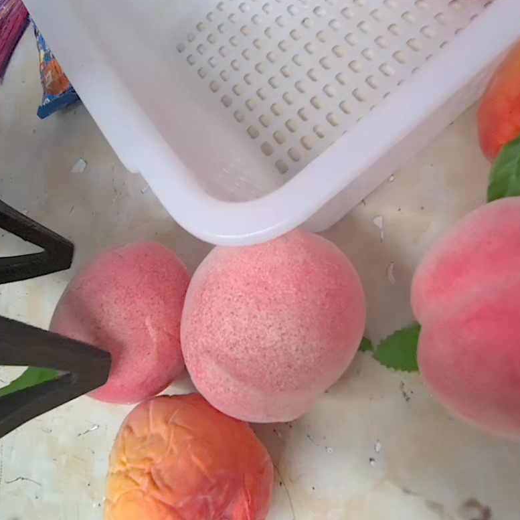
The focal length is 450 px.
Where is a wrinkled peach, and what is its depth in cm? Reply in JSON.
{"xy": [188, 481], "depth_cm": 17.7}
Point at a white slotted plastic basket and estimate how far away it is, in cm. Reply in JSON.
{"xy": [264, 49], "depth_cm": 29.1}
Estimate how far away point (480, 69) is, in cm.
13.6
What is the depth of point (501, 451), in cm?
19.8
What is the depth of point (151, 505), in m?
0.17
